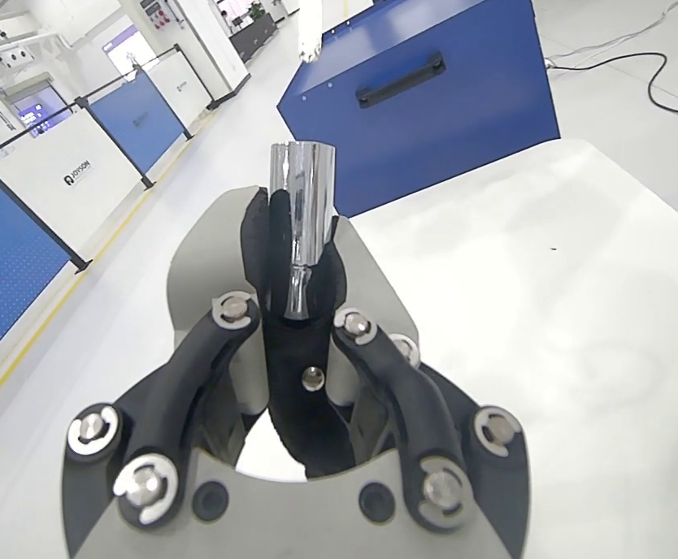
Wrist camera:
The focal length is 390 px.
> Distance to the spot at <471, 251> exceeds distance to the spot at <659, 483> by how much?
Approx. 0.226m
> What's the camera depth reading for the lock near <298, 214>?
Approx. 0.104m
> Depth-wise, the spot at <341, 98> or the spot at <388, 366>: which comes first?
The spot at <388, 366>
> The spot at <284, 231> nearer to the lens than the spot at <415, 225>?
Yes
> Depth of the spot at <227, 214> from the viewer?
Approx. 0.101m
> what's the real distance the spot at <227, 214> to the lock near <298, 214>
Approx. 0.019m
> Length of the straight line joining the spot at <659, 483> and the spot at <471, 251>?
Approx. 0.286m
